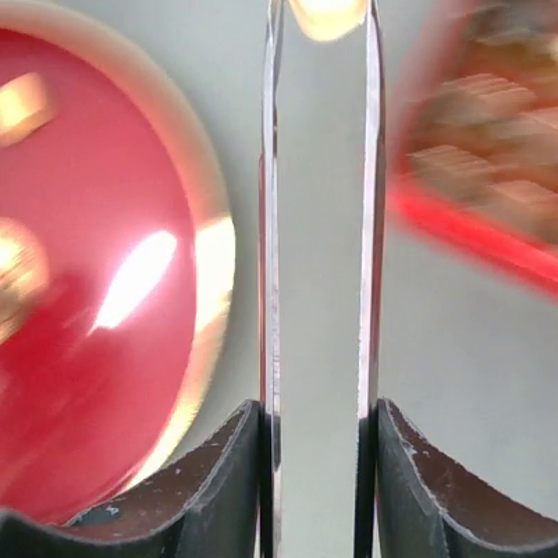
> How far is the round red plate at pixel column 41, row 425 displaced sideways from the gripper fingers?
6.3 in left.
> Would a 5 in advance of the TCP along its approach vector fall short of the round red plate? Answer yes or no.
No.
